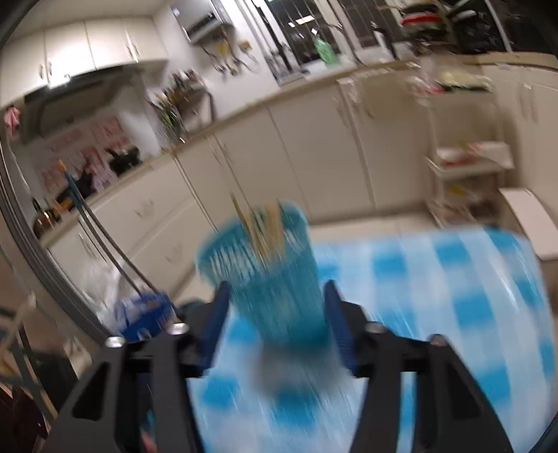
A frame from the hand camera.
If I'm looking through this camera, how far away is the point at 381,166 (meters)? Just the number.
0.963
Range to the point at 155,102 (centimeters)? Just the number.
154.0
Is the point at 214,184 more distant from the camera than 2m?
no
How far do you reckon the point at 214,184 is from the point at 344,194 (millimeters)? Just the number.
816
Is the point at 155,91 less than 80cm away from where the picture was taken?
no
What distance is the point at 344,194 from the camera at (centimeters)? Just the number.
114.4
